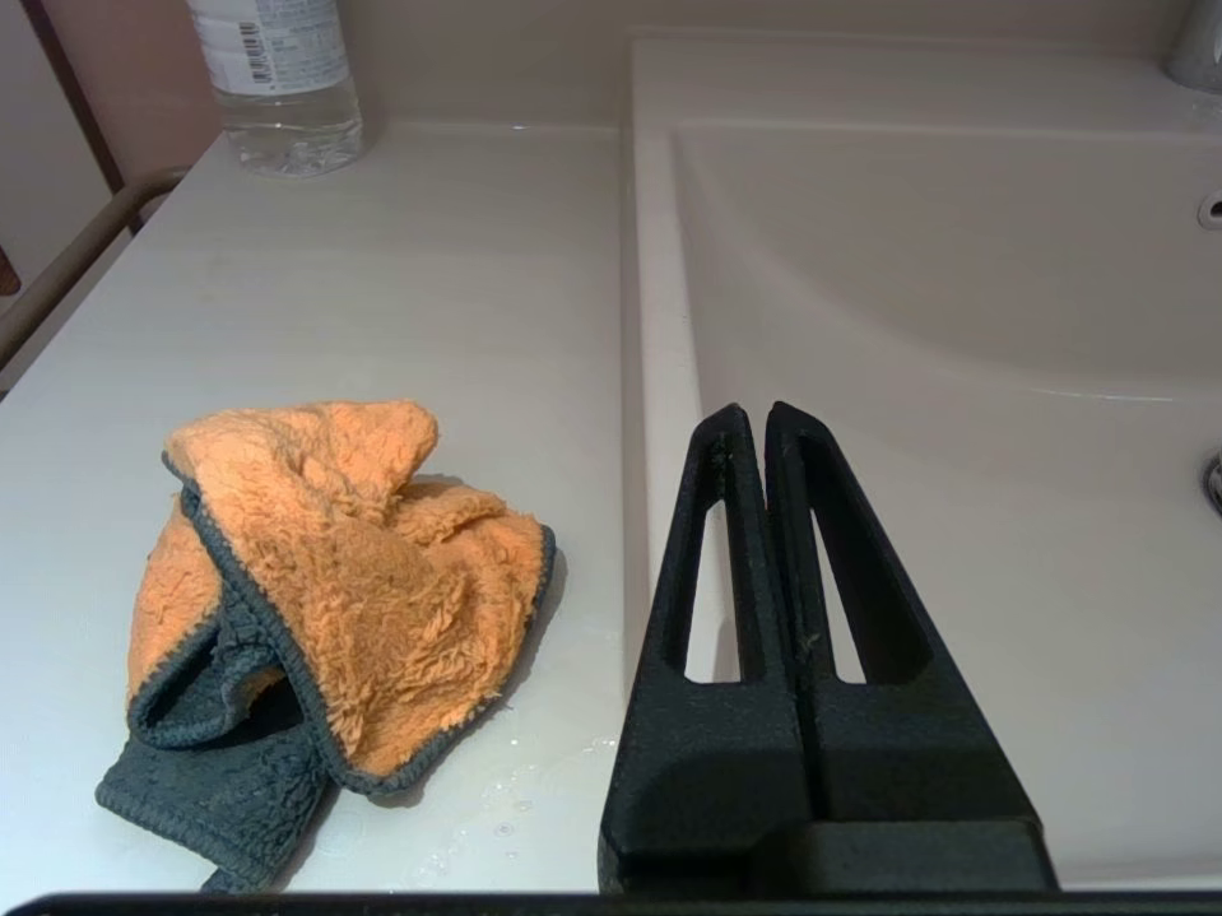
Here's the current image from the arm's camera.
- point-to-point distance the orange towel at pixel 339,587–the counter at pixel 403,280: 8.9 inches
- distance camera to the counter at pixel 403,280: 14.4 inches
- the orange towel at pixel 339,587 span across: 3.4 inches
